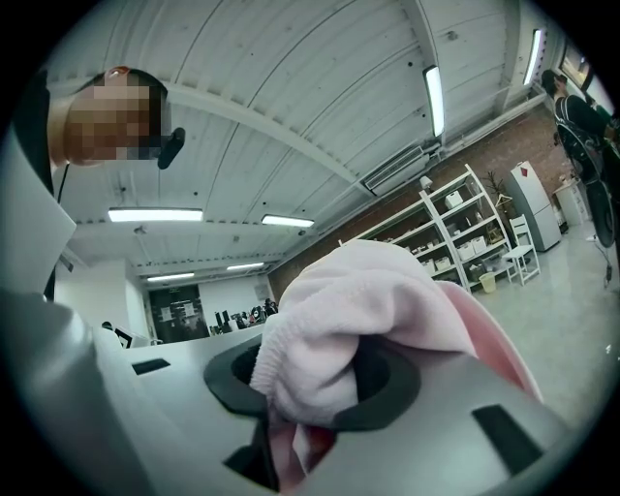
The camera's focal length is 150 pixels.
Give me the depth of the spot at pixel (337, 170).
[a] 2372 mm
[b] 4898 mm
a
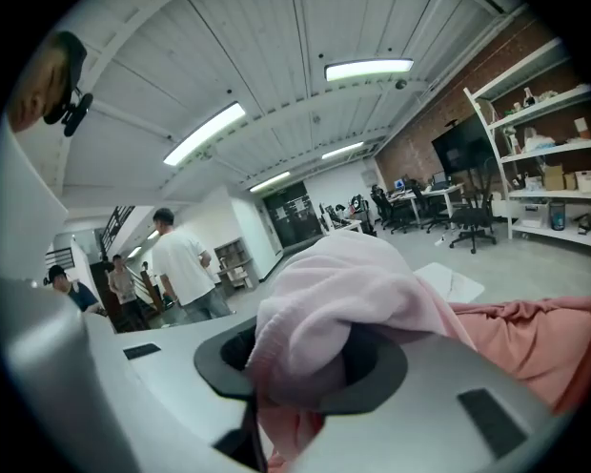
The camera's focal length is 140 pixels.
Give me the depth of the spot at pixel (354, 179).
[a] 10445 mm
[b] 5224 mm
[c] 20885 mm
b
